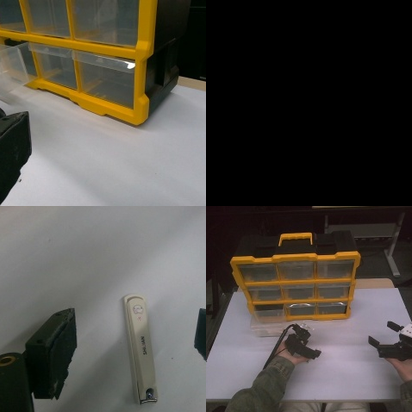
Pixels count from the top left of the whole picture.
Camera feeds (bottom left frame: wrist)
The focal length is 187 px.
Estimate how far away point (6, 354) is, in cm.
6.8
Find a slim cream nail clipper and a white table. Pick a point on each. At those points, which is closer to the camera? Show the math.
Slim cream nail clipper: at (142, 354), depth ~ 11.8 cm
White table: at (67, 261), depth ~ 14.2 cm
Depths: 11.8 < 14.2
Closer: slim cream nail clipper
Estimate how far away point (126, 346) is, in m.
0.131
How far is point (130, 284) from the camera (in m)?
0.144
